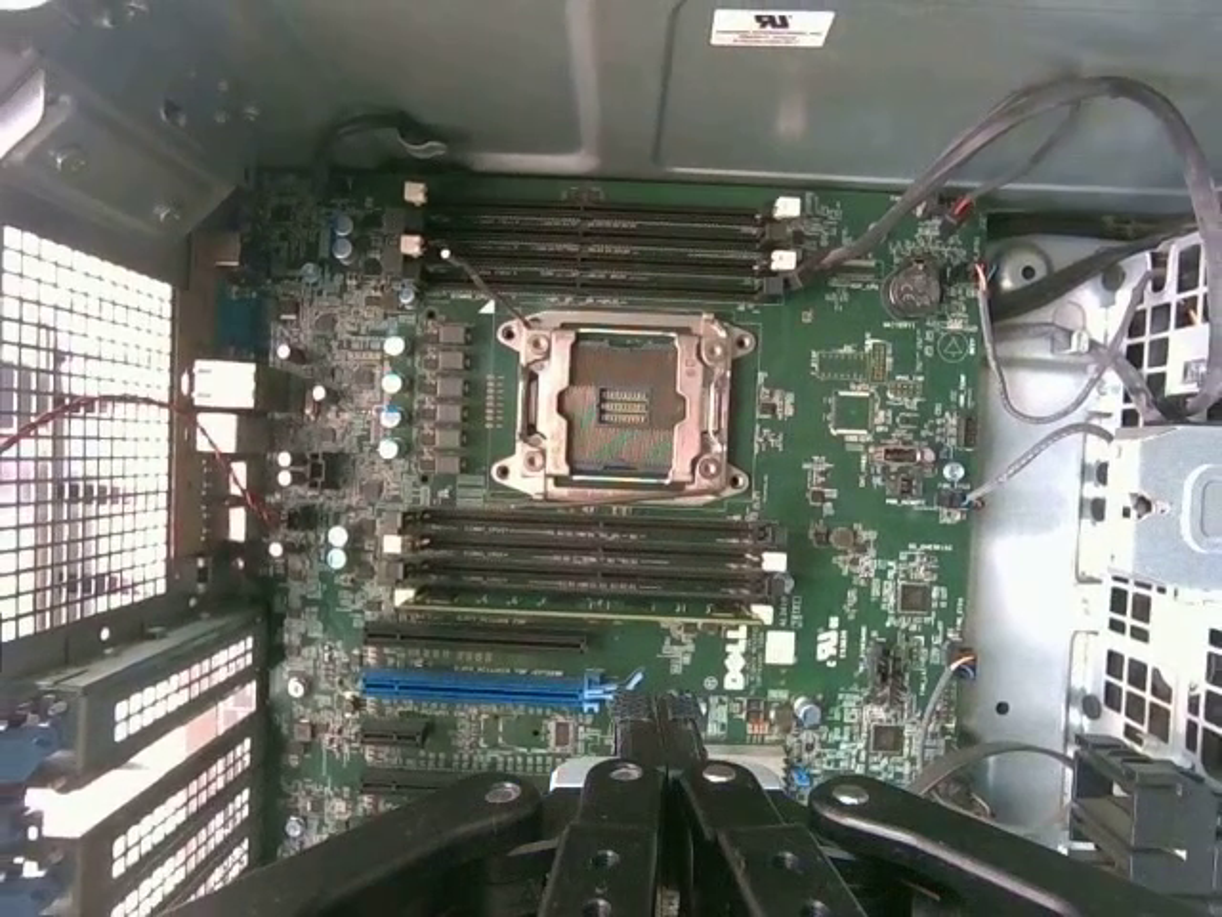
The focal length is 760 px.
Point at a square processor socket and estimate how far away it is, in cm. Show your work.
Location: (621, 390)
Endpoints: (518, 404), (728, 412)
Size in pixels = √((728 - 518)² + (412 - 404)²) = 210 px
Actual size ≈ 8.4 cm
Depth = focal length · actual size / size in pixels = 760 · 8.4 / 210 = 30.4 cm
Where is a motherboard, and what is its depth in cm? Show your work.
Location: (587, 459)
Endpoints: (275, 512), (966, 520)
Size in pixels = √((966 - 275)² + (520 - 512)²) = 691 px
Actual size ≈ 27.8 cm
Depth = focal length · actual size / size in pixels = 760 · 27.8 / 691 = 30.6 cm
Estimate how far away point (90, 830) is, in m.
0.208
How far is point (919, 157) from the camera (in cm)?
27.2
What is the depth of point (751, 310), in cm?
30.3
